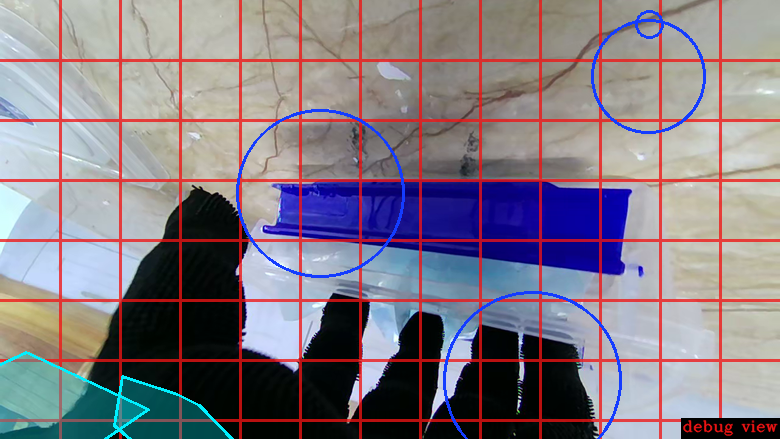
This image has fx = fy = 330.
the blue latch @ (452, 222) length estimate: 14.1 cm
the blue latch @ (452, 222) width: 2.8 cm
